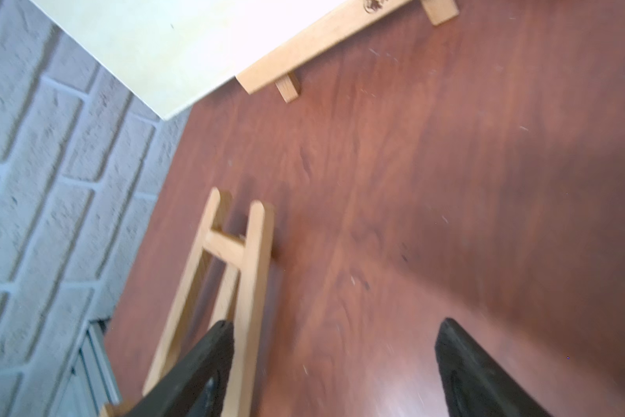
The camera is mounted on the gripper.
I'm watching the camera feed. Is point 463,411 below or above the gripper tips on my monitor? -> Below
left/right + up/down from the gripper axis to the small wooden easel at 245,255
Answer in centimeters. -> Left: 7.7 cm / down: 5.8 cm
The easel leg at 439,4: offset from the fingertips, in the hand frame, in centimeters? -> Right: 7.3 cm / up: 11.1 cm / forward: 16.5 cm
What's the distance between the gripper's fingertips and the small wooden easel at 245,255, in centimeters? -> Approx. 14.5 cm
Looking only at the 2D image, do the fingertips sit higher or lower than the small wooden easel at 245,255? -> Lower
